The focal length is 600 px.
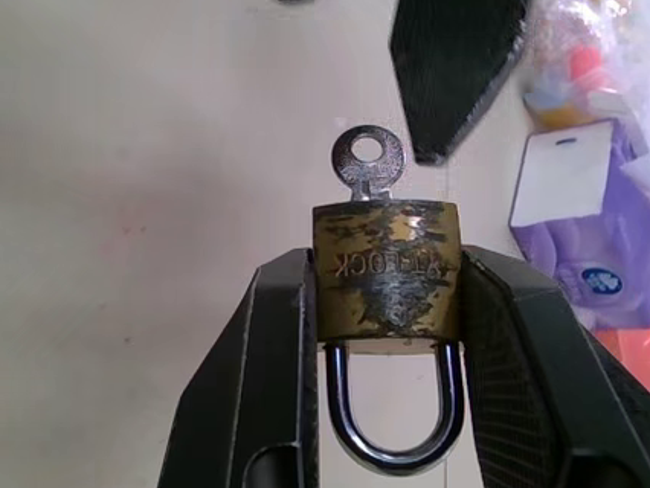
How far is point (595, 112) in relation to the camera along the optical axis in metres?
0.39

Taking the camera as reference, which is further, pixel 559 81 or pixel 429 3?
pixel 559 81

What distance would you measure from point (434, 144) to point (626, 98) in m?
0.31

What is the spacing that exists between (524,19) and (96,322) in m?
0.12

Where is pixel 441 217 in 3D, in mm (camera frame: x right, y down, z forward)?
(18, -4, 95)

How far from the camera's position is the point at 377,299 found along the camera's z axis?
0.09 m

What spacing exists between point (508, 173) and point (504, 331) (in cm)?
34.5

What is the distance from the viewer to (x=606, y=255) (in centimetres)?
35.9

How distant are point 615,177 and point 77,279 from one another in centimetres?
31.8

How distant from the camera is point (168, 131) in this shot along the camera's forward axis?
17.5 centimetres

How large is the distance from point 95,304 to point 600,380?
0.12 meters

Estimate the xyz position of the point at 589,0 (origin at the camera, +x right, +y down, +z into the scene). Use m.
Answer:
(0.182, -0.168, 0.425)

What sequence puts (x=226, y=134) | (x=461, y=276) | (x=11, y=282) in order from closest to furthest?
1. (x=461, y=276)
2. (x=11, y=282)
3. (x=226, y=134)

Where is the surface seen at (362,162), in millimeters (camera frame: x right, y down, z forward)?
(6, -14, 104)

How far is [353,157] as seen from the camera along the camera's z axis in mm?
104

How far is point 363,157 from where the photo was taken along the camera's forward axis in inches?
4.13

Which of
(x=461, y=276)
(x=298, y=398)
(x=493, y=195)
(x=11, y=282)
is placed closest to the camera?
(x=298, y=398)

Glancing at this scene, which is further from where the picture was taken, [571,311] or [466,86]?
[466,86]

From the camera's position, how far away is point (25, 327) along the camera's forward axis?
0.13m

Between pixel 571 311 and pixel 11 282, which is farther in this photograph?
pixel 11 282

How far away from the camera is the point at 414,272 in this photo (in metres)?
0.09

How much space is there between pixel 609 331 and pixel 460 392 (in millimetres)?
346

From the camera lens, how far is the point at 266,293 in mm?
81
